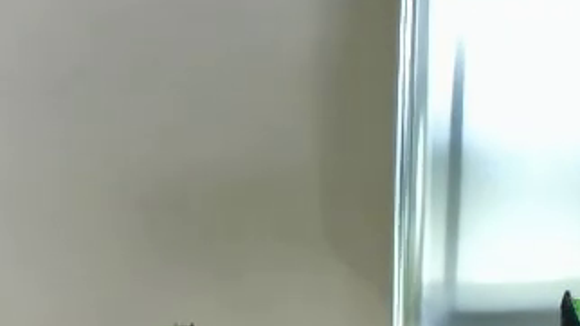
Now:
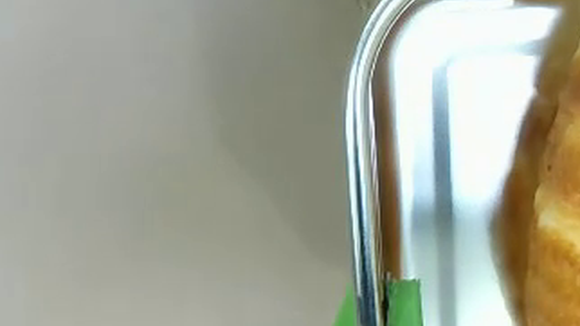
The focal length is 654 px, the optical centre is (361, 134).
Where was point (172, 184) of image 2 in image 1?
[177, 151]
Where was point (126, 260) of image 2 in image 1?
[135, 231]
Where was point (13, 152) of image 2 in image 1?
[22, 123]
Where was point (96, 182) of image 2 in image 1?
[103, 151]
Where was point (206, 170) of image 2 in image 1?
[211, 135]
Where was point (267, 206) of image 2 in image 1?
[275, 172]
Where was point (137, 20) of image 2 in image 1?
out of view
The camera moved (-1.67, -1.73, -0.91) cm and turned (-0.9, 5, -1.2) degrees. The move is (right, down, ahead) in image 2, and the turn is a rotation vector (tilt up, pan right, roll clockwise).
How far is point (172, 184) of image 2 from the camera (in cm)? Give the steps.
In image 1: (177, 151)
Lens distortion: too large to triangulate
Estimated depth ≈ 23.3 cm
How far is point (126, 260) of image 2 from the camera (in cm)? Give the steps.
In image 1: (135, 231)
Lens distortion: too large to triangulate
Estimated depth ≈ 23.8 cm
